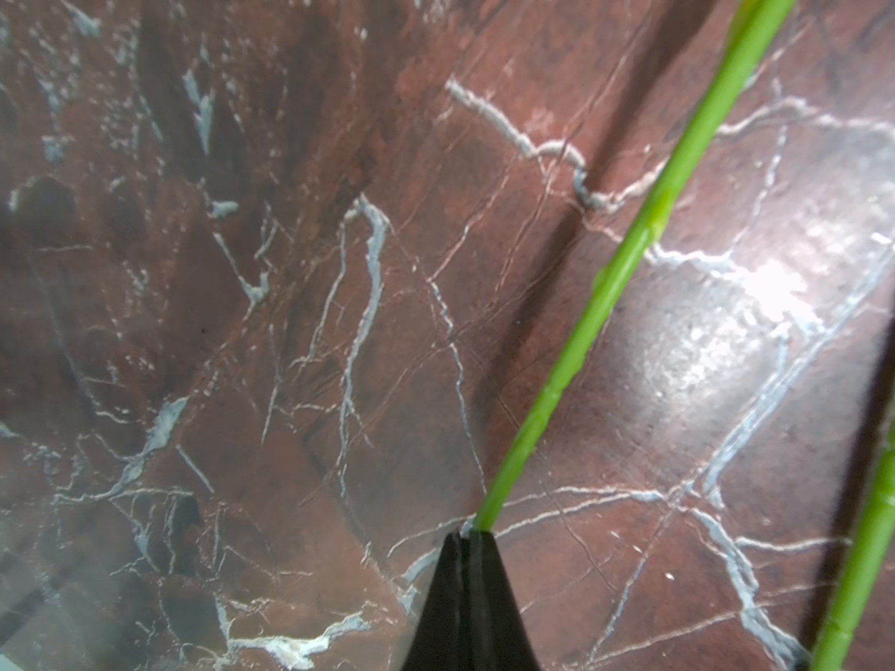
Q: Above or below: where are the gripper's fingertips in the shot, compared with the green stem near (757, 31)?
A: below
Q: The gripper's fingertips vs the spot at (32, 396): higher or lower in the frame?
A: lower
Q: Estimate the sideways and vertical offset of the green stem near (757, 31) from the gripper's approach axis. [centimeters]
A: 4.8 centimeters right, 10.2 centimeters up
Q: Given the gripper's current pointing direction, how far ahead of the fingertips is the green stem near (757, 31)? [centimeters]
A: ~1.4 centimeters
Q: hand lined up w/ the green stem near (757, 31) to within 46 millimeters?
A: no
